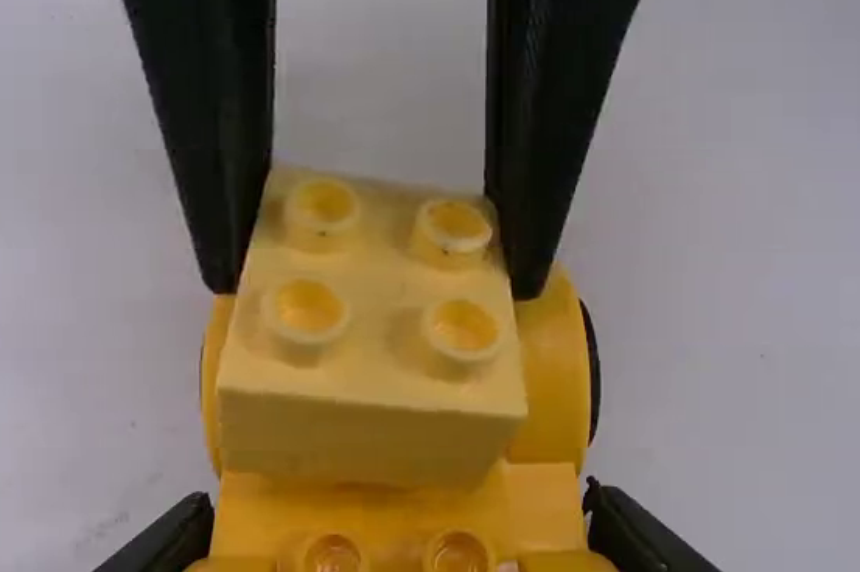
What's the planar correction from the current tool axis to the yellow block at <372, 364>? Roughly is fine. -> left 4 millimetres; up 36 millimetres
